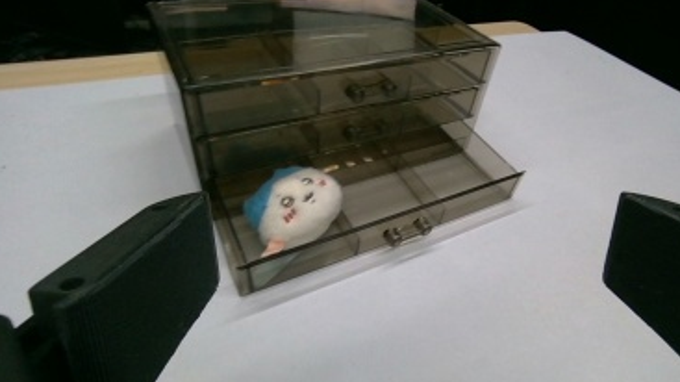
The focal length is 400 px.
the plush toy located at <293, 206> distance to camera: 25 cm
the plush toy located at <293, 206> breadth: 6 cm
